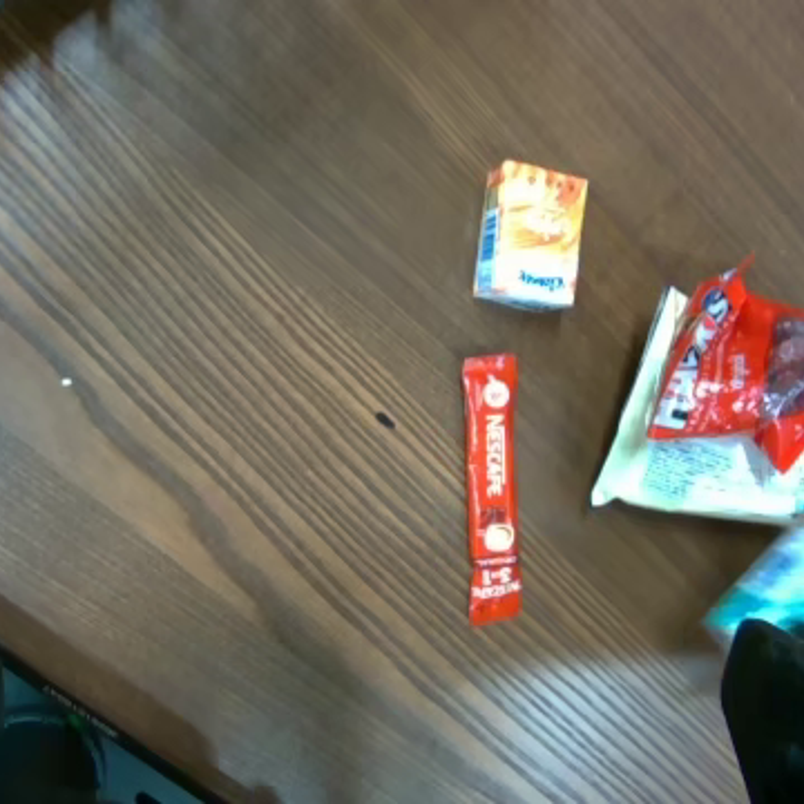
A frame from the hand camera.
> What distance lies between the packet @ [532, 215] and the tips of the gripper? Give it in centimeters. Digits only.
34.5
> what's the side-to-side gap from the fingers to the red stick pack @ [487, 371]
Give it in centimeters. Digits only. Use signs: + is left.
-7.1
> Please estimate how far the red stick pack @ [487, 371] lies ahead of the gripper tips along its pointing axis. Give it in centimeters. Digits only.
30.9
